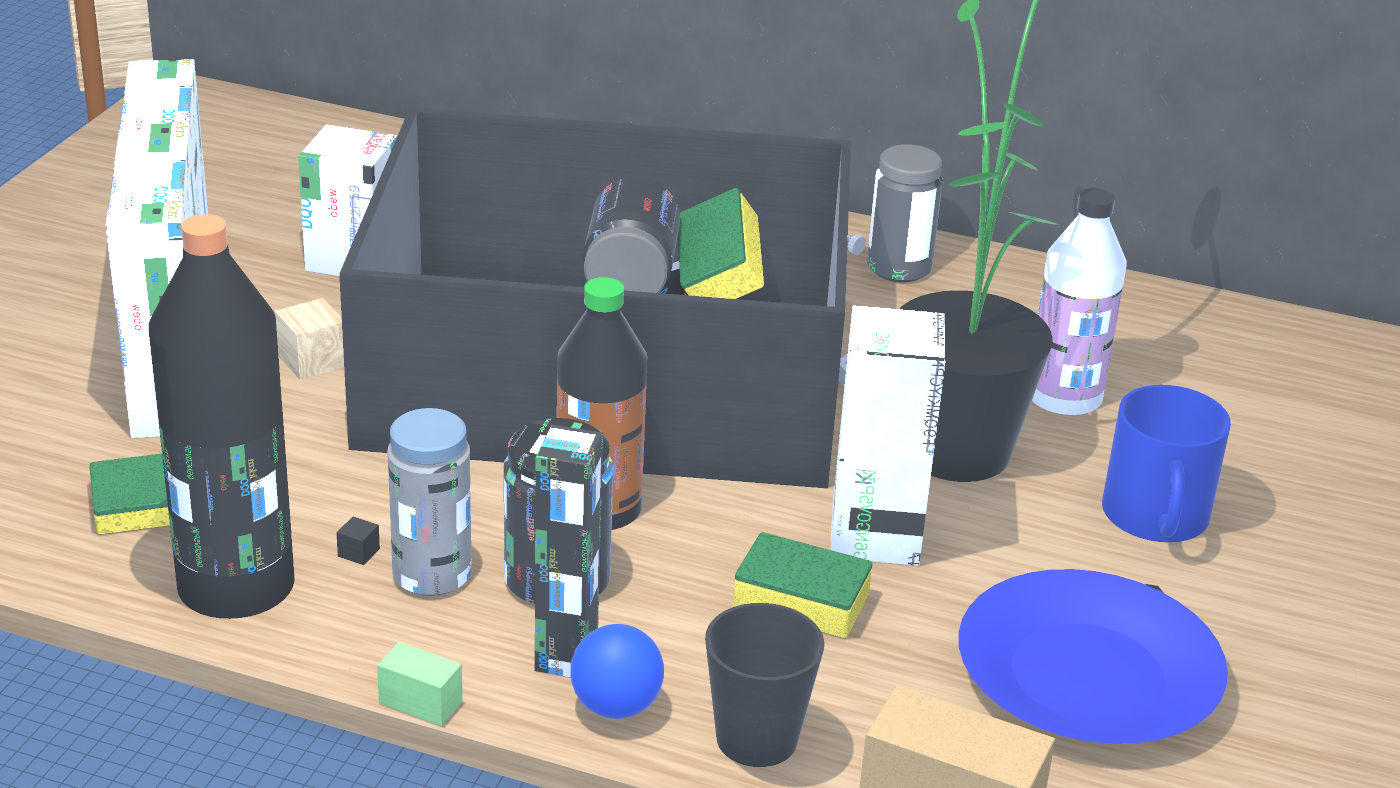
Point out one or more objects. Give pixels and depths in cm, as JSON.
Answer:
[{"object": "jar", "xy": [633, 235], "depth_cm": 183.0}, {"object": "bottle", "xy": [1081, 307], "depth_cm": 184.3}]

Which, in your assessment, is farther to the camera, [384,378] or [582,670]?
[384,378]

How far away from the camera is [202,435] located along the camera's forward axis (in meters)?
1.53

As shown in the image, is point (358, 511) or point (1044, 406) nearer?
point (358, 511)

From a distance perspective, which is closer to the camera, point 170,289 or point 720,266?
point 170,289

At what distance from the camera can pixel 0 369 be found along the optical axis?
1.89 m

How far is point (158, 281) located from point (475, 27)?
0.61 meters

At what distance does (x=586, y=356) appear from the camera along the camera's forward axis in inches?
65.09

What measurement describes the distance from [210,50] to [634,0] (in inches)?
20.17

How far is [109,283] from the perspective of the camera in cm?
201.3

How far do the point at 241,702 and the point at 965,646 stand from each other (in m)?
1.53

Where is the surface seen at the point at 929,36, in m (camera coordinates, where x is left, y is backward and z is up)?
(-0.219, -2.068, 0.340)

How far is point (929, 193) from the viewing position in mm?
2028

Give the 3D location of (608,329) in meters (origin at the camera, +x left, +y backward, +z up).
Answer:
(0.070, -1.650, 0.049)

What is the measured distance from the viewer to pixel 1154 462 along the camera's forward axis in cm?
171.7

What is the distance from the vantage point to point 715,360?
68.27 inches

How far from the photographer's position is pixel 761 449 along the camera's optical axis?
5.834 ft

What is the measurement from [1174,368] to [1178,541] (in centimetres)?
26.6
